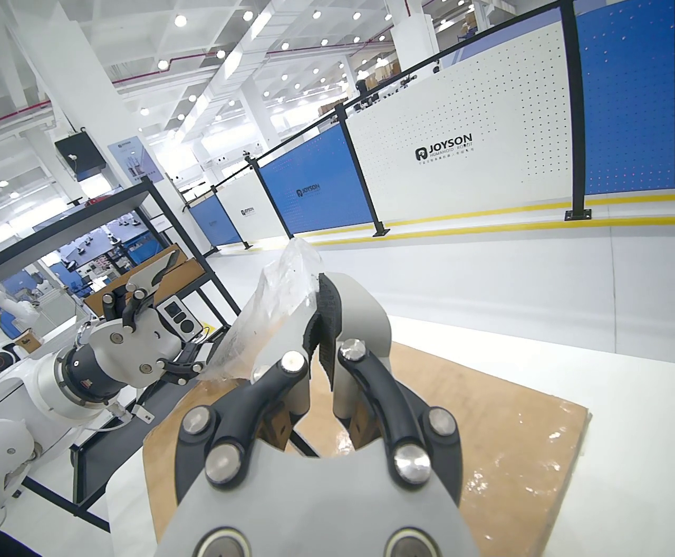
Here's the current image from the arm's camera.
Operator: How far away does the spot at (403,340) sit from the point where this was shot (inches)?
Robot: Around 18.3 in
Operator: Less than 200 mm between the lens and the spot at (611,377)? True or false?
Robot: False
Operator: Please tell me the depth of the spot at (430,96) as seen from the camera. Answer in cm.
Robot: Around 160.8 cm
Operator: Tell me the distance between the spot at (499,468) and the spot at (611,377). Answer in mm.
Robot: Around 275 mm
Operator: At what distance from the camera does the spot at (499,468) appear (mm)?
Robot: Around 138 mm
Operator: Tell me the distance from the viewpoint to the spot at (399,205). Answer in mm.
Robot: Around 2261 mm
